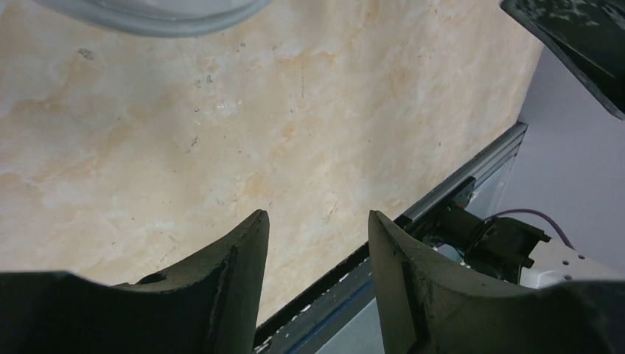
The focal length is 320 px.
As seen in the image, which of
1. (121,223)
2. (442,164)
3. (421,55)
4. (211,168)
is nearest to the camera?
(121,223)

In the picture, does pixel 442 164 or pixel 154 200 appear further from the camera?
pixel 442 164

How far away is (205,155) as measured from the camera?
20.3 centimetres

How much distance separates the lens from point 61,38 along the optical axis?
132mm

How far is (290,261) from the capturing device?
32.1cm

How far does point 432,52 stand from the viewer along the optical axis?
318 mm

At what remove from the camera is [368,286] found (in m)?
0.476

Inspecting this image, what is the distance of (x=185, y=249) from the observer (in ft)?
0.742

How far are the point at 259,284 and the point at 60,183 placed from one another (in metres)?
0.115

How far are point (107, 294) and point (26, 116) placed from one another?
0.143 m

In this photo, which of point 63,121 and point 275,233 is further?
point 275,233

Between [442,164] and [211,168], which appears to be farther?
[442,164]

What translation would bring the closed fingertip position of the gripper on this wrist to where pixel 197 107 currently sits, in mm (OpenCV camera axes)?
(-70, -60, 36)

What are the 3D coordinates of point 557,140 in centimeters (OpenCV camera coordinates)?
(48.8, -7.4, 64.1)

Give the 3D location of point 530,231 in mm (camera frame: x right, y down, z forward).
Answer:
(300, 76, 445)

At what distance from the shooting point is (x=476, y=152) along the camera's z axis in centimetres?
54.2

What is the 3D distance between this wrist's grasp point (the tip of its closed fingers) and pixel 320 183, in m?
0.147

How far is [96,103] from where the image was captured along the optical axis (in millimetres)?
151

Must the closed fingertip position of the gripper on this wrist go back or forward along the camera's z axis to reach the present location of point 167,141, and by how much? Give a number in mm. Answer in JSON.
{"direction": "forward", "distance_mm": 33}

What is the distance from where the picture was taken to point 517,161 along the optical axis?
2.378 feet

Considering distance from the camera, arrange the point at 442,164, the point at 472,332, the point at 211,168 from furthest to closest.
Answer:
the point at 442,164
the point at 211,168
the point at 472,332

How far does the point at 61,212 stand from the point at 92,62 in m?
0.078

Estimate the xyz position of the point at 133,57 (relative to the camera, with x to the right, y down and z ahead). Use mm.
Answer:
(-89, -58, 153)

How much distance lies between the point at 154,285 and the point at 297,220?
0.234 metres

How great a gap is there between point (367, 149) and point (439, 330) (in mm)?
267

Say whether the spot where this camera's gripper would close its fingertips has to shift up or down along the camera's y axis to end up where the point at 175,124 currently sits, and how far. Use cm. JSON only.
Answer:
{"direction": "up", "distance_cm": 4.9}

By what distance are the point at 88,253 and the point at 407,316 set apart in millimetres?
184
